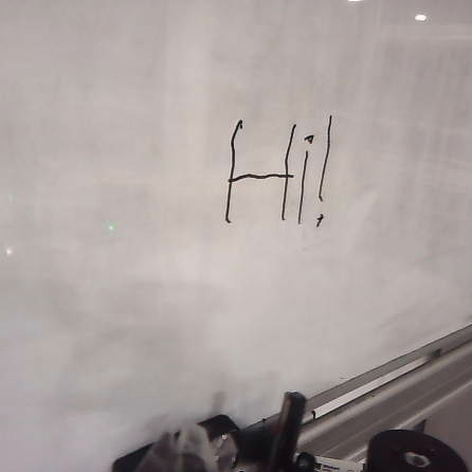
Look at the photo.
Query: How far must I translate sideways so my jaws align with the large glossy white whiteboard located at 86,212?
Result: Left: 8.8 cm.
Query: Advance the TCP 50 cm along its approach direction: would it remain short of the large glossy white whiteboard located at 86,212? Write 1 for yes and 0 for no.
Result: 0
